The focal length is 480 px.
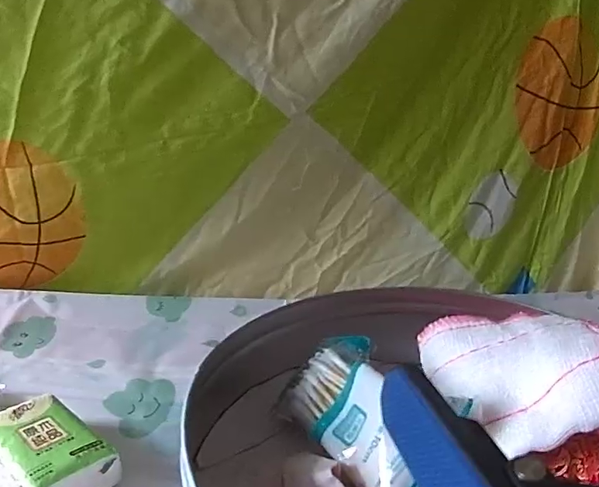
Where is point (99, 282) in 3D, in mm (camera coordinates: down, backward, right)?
(37, -410, -184)

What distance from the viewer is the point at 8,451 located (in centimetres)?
18.2

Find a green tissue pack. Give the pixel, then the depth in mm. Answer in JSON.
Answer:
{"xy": [50, 456], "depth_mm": 184}

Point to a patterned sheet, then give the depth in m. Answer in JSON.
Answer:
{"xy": [159, 14], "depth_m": 0.321}

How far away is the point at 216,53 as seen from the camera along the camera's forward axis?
34.5 cm

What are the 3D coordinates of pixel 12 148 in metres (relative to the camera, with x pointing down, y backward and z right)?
(-0.079, -0.329, -0.230)

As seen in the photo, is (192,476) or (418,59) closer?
(192,476)

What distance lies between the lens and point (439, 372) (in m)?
0.246

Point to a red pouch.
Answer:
(585, 460)

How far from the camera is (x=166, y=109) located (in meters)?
0.351

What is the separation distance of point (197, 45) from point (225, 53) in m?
0.023

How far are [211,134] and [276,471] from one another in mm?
258

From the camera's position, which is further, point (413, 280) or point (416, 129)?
point (413, 280)

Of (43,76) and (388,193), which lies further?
(388,193)

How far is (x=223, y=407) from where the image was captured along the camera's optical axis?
0.247 metres

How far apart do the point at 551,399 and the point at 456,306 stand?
142 millimetres

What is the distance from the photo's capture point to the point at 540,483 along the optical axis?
7.1 cm

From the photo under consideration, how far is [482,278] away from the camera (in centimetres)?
48.2

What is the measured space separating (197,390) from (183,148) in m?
0.225

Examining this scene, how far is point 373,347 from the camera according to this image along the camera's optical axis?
32.8cm
